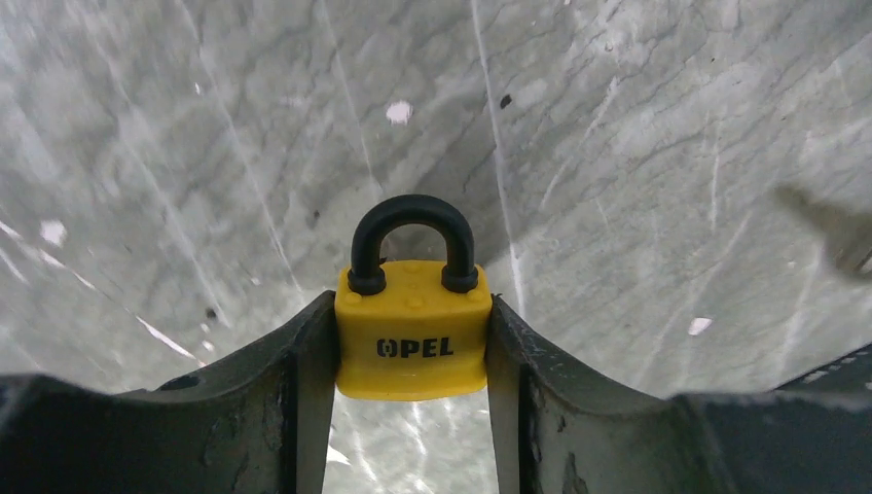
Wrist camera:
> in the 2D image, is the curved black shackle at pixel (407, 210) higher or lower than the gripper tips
higher
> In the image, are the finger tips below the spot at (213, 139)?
yes
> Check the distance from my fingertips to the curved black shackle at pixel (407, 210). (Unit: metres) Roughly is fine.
about 0.05 m
